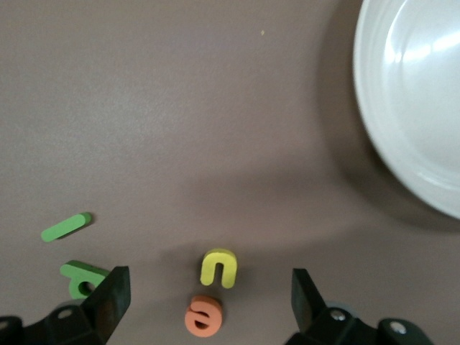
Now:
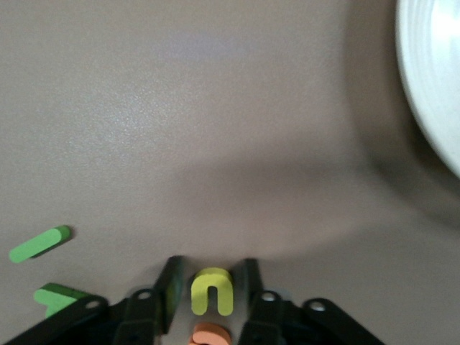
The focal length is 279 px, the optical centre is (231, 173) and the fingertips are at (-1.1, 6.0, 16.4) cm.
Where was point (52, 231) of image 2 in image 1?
[78, 217]
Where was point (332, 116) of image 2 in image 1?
[308, 131]
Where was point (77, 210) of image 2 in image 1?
[98, 200]
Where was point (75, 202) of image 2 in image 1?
[97, 193]
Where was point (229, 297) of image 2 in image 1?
[232, 274]
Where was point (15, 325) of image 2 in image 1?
[43, 295]
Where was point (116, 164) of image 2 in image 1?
[132, 162]
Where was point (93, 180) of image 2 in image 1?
[112, 176]
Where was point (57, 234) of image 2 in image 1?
[82, 219]
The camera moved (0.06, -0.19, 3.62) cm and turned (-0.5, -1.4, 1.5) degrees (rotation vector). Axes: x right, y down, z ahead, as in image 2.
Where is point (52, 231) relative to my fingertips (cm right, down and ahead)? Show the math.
Same point in image 1: (78, 217)
Lens distortion: small
With the camera's turn undone = (78, 217) rotated by (0.5, 1.4, -1.5) degrees = (88, 218)
Disparity in x = 88 - 52 = 36 px
Pixels from centre = 88 - 231 = -143 px
Depth = (focal length * move right - pixels from centre * move ahead) / disparity = (279 * 0.06 - (-143) * 3.62) / 36 = (16.74 - (-517.66)) / 36 = 534.4 / 36 = 14.8 cm
Right of the camera = (x - centre x) * depth / focal length = (52 - 231) * 14.8 / 279 = -9.5 cm
Down from the camera = (y - centre y) * depth / focal length = (231 - 173) * 14.8 / 279 = 3.1 cm
From the fingertips = (right, down, depth) - fingertips = (-9.5, 3.1, 14.8) - (-1.1, 6.0, 16.4) = (-8.4, -2.9, -1.6) cm
Would closing now pinch that exact spot? no
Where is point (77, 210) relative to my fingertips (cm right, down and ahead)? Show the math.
Same point in image 1: (98, 200)
Lens distortion: small
With the camera's turn undone = (98, 200) rotated by (0.5, 1.4, -1.5) degrees = (107, 201)
Disparity in x = 107 - 77 = 30 px
Pixels from centre = 107 - 231 = -124 px
Depth = (focal length * move right - pixels from centre * move ahead) / disparity = (279 * 0.06 - (-124) * 3.62) / 30 = (16.74 - (-448.88)) / 30 = 465.62 / 30 = 15.5 cm
Right of the camera = (x - centre x) * depth / focal length = (77 - 231) * 15.5 / 279 = -8.6 cm
Down from the camera = (y - centre y) * depth / focal length = (210 - 173) * 15.5 / 279 = 2.1 cm
From the fingertips = (right, down, depth) - fingertips = (-8.6, 2.1, 15.5) - (-1.1, 6.0, 16.4) = (-7.5, -3.9, -0.9) cm
Would closing now pinch that exact spot? no
